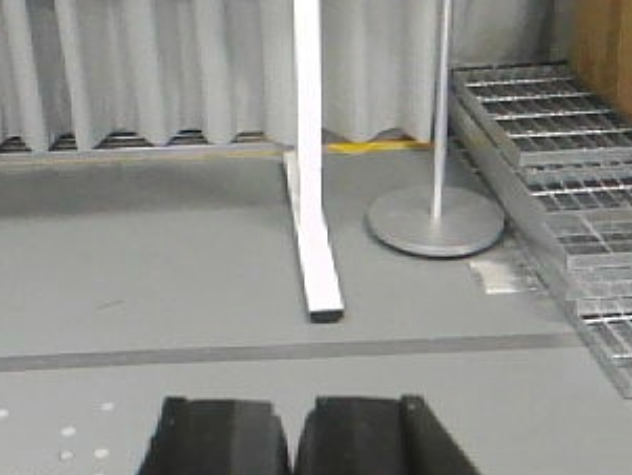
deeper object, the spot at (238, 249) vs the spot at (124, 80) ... The spot at (124, 80)
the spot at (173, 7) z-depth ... 7.6 feet
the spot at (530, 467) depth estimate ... 4.9 feet
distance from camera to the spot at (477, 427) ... 5.1 feet
